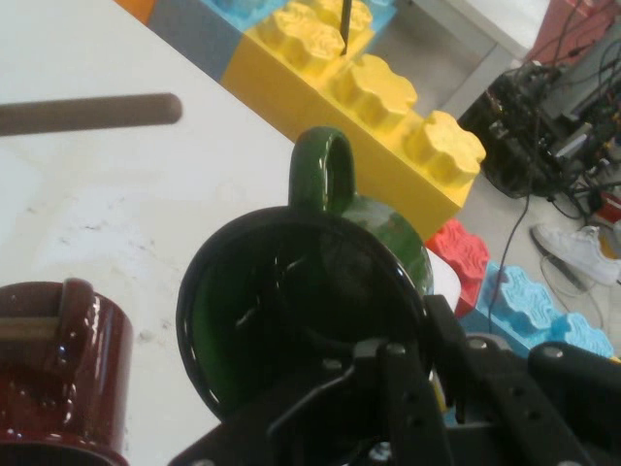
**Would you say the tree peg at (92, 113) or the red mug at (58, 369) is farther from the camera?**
That would be the red mug.

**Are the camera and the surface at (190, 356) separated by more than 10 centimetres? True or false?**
true

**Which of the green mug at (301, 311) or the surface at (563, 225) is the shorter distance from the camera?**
The green mug at (301, 311) is closer to the camera.

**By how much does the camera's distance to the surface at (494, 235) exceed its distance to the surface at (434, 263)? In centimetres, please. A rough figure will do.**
By about 111 centimetres.

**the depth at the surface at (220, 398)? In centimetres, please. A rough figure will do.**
20 centimetres or so.

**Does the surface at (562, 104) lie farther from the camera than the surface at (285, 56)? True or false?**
true

